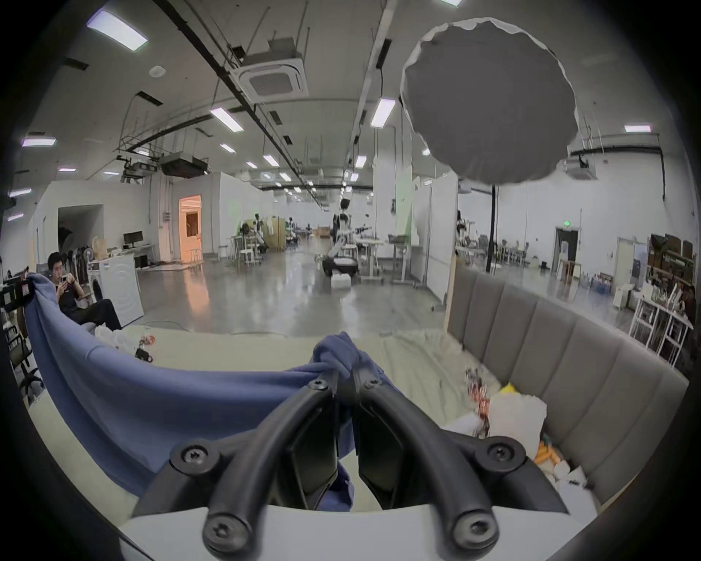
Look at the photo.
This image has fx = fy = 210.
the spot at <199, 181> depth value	5.128 metres
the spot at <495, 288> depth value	0.647 metres
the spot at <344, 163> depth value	6.883 metres
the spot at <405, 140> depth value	4.923 metres
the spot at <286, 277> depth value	3.975 metres
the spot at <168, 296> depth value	2.671 metres
